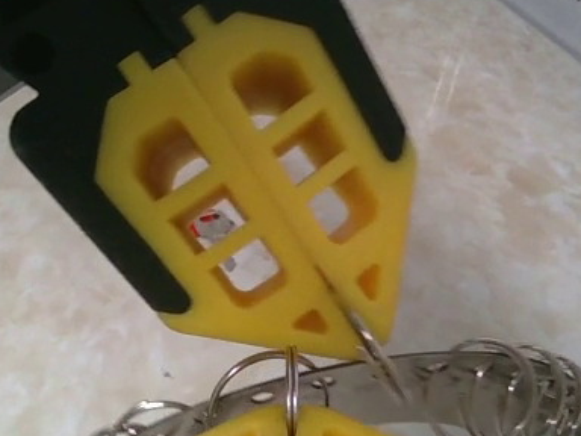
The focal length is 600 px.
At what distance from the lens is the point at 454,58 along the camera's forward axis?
643mm

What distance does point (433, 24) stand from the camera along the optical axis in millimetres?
696

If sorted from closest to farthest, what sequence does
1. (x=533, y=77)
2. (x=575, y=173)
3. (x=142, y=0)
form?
(x=142, y=0) → (x=575, y=173) → (x=533, y=77)

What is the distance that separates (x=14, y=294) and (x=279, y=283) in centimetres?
31.2

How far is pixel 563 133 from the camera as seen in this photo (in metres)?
0.56

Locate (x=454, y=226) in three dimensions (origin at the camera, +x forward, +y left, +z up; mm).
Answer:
(450, -124, -6)

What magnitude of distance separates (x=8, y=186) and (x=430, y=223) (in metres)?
0.31

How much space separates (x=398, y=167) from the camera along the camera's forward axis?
0.10 meters

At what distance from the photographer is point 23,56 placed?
3.35 inches

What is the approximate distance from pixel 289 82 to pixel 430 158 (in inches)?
16.92

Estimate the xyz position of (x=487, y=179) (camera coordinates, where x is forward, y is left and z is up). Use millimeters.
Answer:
(495, -165, 32)

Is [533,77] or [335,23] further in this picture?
[533,77]

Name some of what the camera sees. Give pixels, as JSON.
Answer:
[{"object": "keyring", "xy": [518, 397]}]

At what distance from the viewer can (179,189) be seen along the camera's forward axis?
0.09 meters

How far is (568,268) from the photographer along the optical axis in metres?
0.43

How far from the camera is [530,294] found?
40.9cm

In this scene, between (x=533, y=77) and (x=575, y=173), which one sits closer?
(x=575, y=173)

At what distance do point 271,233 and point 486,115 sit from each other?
51.8cm
